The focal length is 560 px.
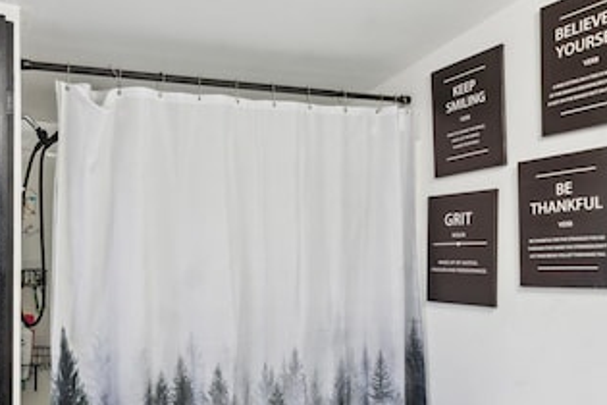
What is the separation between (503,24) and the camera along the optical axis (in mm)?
2206

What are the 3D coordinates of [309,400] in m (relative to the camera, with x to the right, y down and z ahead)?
(0.02, 0.78, 2.17)

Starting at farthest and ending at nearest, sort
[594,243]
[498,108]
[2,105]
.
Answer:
[498,108], [594,243], [2,105]

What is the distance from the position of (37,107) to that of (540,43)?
6.22 feet

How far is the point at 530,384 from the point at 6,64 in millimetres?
1964

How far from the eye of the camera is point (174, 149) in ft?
6.64

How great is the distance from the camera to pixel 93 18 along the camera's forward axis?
1.86 metres

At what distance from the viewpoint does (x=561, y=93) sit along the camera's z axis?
1993 millimetres

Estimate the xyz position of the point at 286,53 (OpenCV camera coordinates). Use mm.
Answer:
(-88, -562, 2282)

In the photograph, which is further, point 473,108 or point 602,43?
point 473,108

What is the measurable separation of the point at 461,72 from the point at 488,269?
747 millimetres

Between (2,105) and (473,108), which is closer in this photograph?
(2,105)

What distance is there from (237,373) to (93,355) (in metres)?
0.56

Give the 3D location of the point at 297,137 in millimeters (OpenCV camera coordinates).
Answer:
(-41, -242, 2287)

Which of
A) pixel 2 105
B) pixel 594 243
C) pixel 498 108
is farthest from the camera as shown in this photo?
pixel 498 108

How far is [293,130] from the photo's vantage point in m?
2.28

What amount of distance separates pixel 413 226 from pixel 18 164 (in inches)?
63.4

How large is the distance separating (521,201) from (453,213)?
0.95 feet

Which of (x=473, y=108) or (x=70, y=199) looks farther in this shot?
(x=473, y=108)

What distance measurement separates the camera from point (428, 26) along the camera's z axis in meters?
2.26

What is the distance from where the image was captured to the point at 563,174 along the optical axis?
1.96 metres

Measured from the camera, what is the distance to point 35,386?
216 cm

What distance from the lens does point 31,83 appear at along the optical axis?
6.97 ft
